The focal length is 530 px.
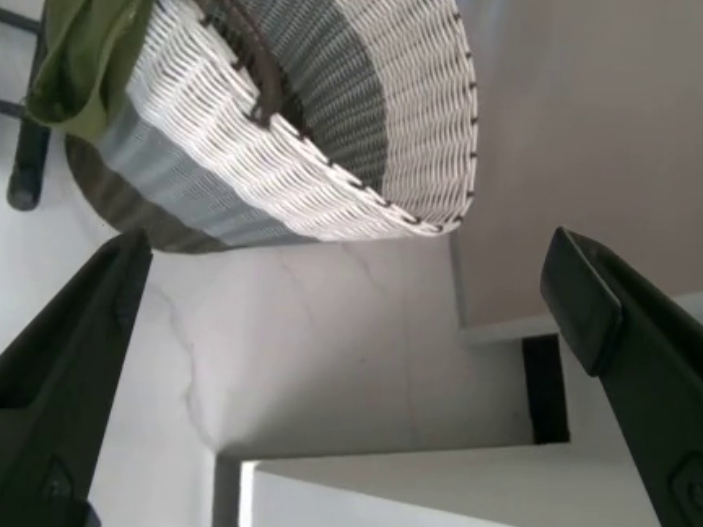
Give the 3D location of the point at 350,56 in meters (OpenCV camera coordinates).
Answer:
(-0.002, -0.285, 0.721)

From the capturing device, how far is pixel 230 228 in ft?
2.108

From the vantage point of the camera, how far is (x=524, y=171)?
1.108m

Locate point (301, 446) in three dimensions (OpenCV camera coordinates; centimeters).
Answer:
(-8.5, 30.9, 88.8)

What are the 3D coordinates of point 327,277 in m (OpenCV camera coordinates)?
(-0.045, 0.026, 0.991)

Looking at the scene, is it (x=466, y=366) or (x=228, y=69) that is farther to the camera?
(x=466, y=366)

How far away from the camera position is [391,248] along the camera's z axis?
1103 millimetres

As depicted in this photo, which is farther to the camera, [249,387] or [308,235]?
[249,387]

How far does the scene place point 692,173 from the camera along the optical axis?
2.929 ft

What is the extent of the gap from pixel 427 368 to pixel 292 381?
32.3 centimetres

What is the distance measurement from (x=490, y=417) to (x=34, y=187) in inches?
39.14

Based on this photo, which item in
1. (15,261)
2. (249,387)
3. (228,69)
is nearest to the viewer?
(228,69)

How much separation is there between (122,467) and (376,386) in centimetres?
47.4

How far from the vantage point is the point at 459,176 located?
0.603 m

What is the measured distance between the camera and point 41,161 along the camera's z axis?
0.701 meters

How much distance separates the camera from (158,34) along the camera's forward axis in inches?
16.86

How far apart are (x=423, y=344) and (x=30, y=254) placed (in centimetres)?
74.4

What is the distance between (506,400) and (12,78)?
114.2 cm

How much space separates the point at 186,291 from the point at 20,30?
46.2 centimetres

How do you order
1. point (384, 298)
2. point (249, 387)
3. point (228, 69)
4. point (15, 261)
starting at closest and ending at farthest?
point (228, 69)
point (15, 261)
point (249, 387)
point (384, 298)

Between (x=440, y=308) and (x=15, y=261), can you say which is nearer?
(x=15, y=261)

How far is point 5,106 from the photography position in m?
0.695

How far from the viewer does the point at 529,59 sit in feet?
3.718
